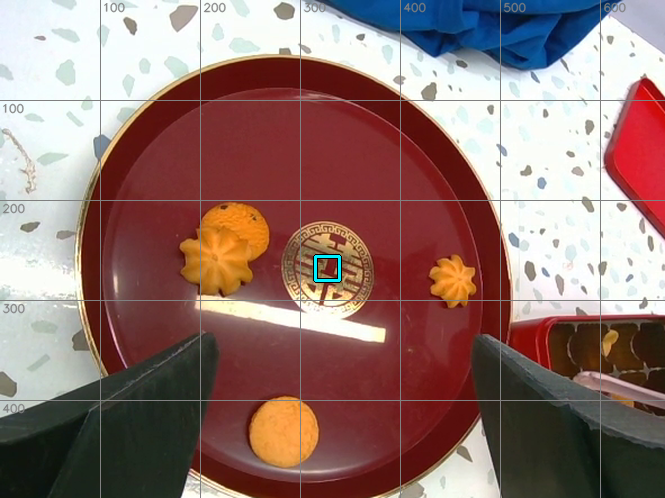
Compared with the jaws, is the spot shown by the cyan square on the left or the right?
Left.

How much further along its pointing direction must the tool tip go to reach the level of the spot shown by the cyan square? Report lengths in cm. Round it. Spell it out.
Thirteen centimetres.

